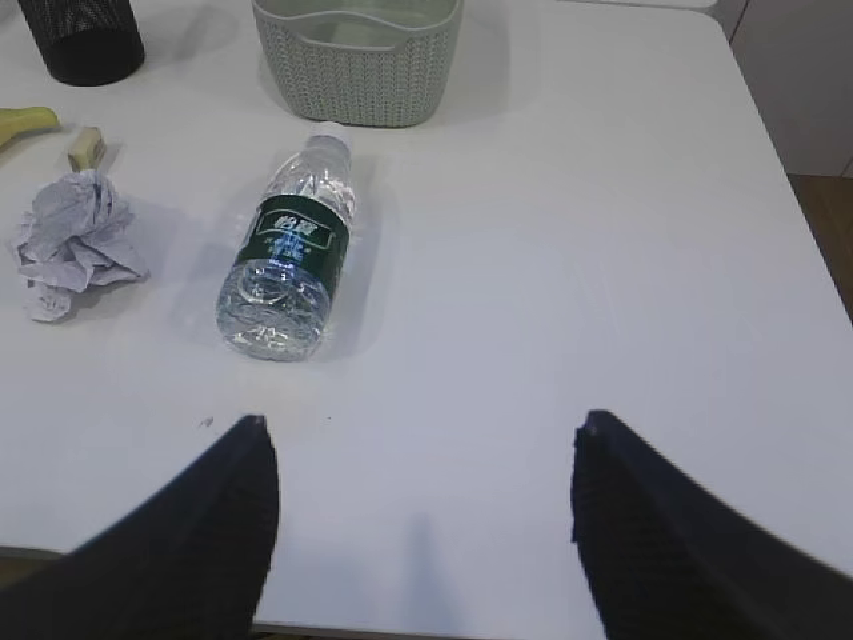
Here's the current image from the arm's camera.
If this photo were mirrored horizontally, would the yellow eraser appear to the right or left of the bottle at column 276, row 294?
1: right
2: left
1
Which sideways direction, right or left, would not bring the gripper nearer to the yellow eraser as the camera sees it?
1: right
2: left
1
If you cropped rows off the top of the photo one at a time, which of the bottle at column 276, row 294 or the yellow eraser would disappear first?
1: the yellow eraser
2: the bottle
1
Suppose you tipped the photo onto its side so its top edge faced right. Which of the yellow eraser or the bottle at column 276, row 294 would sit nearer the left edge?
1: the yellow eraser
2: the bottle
2
